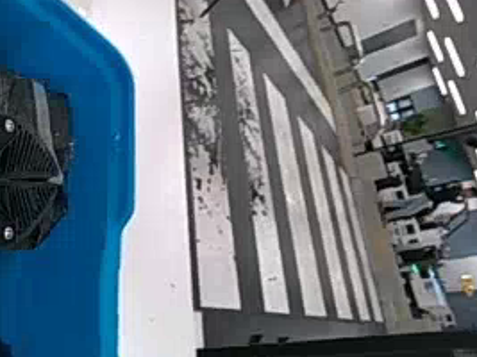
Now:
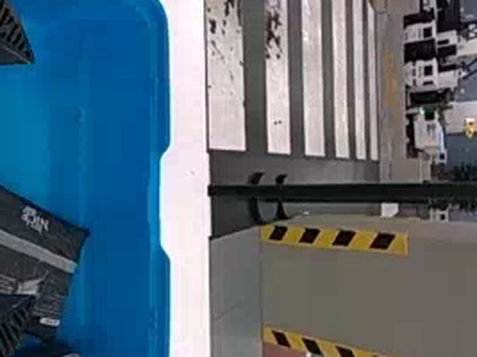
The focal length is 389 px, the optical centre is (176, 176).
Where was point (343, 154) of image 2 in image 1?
[346, 314]
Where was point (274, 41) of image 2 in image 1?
[258, 199]
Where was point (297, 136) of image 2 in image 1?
[294, 295]
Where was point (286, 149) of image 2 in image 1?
[285, 308]
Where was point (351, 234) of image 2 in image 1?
out of view
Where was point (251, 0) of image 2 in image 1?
[233, 163]
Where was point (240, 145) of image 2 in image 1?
[234, 303]
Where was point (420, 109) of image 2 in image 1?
[413, 267]
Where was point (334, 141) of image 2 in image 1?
[334, 301]
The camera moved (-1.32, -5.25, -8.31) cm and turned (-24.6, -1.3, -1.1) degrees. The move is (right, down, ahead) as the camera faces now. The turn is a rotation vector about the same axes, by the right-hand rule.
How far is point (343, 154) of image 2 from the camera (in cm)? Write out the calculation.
In image 1: (346, 314)
Lens distortion: small
Without the rotation = (346, 314) rotated by (24.6, 1.3, 1.1) degrees = (346, 145)
Shift in y = 145 − 154 = -9 px, too small to triangulate
Estimated depth ≈ 400.6 cm
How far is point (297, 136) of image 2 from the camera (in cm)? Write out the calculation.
In image 1: (294, 295)
Lens distortion: small
Without the rotation = (294, 295) rotated by (24.6, 1.3, 1.1) degrees = (299, 127)
Shift in y = 127 − 136 = -9 px, too small to triangulate
Estimated depth ≈ 292.2 cm
